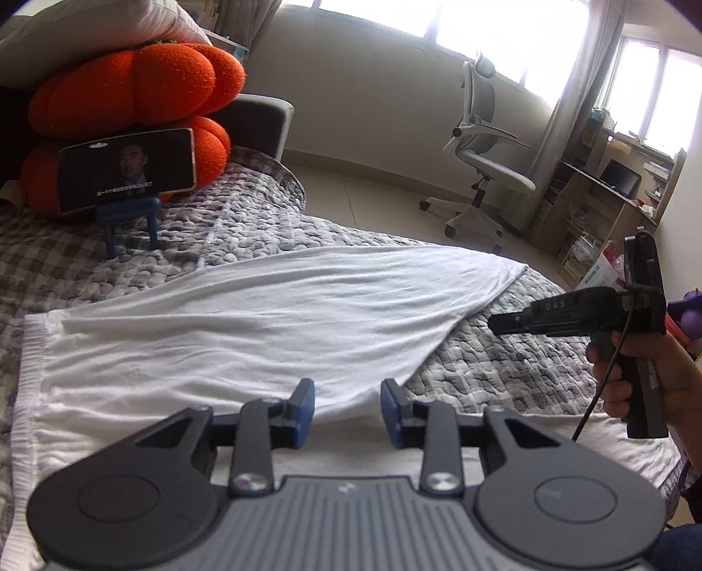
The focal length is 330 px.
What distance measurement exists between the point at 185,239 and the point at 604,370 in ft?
1.473

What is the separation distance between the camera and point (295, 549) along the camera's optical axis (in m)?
0.042

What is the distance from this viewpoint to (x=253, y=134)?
0.575 meters

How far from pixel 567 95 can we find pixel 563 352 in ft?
7.727

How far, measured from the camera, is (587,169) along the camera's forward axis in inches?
73.51

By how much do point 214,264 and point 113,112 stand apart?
0.253 metres

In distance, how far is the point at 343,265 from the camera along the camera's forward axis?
354 mm

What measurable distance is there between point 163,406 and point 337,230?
311 millimetres

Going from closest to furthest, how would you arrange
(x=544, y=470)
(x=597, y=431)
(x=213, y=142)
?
1. (x=544, y=470)
2. (x=597, y=431)
3. (x=213, y=142)

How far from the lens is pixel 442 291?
379 millimetres

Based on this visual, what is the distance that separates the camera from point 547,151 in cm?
182.2

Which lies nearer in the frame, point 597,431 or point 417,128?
point 597,431

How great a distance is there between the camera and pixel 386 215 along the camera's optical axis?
1695 millimetres

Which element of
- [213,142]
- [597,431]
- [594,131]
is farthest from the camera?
[594,131]

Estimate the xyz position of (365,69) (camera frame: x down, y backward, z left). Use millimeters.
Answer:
(-1505, -1660, -125)

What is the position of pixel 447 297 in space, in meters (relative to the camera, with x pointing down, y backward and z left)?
(-0.013, -0.371, -0.119)

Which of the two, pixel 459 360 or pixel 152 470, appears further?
pixel 459 360

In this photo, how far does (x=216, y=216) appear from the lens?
39.7cm

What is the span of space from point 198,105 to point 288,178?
30.7 centimetres

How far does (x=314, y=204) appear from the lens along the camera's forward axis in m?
1.537

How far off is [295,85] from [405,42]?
765mm

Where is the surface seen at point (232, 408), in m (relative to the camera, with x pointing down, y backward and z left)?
(0.063, -0.192, 0.071)

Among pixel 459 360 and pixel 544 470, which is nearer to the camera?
pixel 544 470
